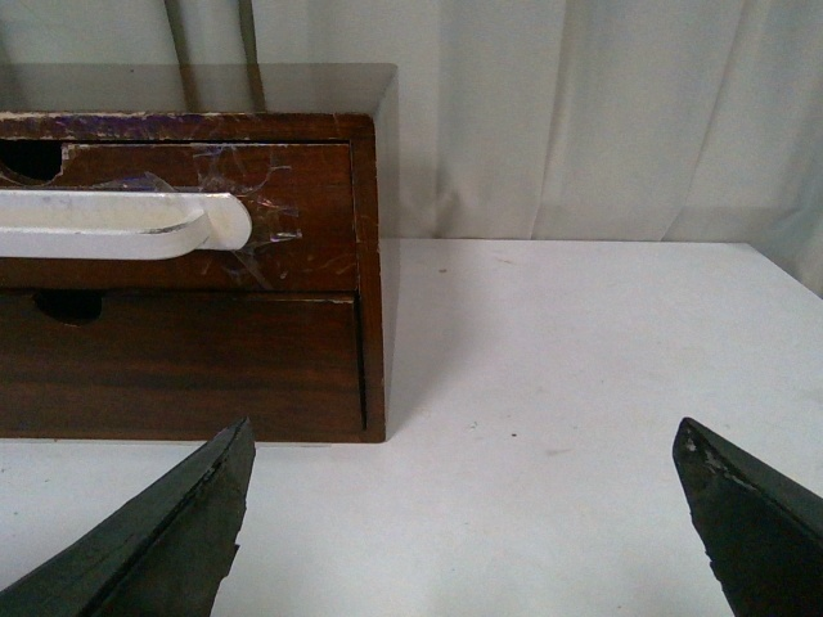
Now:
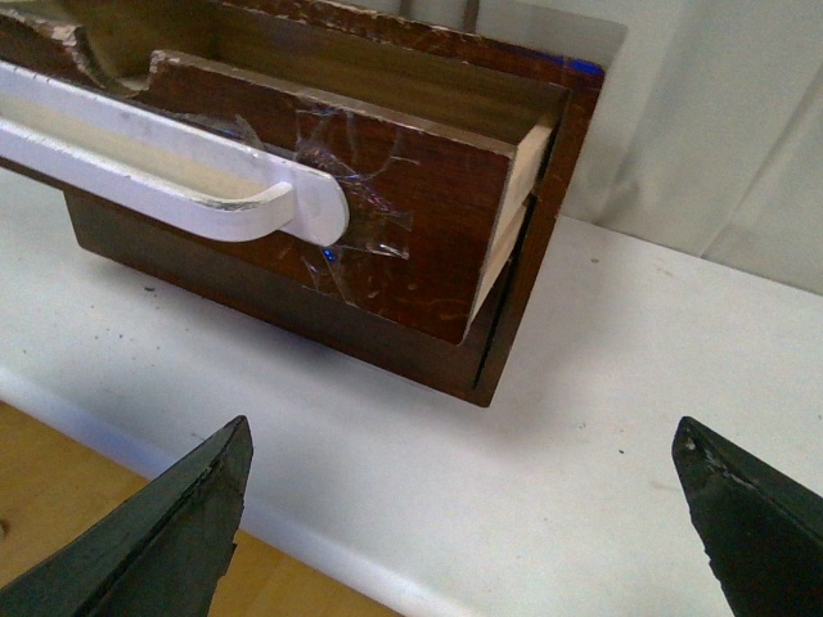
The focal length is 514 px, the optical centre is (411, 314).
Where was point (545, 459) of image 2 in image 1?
[451, 468]
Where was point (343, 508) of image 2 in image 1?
[273, 596]
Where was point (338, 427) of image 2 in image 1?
hidden
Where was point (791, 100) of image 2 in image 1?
[549, 93]
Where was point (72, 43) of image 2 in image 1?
out of view
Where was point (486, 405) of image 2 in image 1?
[382, 440]
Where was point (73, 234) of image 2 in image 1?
out of view
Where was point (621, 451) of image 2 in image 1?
[514, 434]
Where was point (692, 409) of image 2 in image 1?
[561, 373]
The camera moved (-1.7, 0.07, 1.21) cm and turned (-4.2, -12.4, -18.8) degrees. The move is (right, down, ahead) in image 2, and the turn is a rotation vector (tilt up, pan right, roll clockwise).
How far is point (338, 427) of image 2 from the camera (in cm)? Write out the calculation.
Same point in image 1: hidden, so can't triangulate
Depth ≈ 31.7 cm
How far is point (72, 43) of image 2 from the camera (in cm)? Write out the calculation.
Same point in image 1: out of view, so can't triangulate
Depth ≈ 20.3 cm
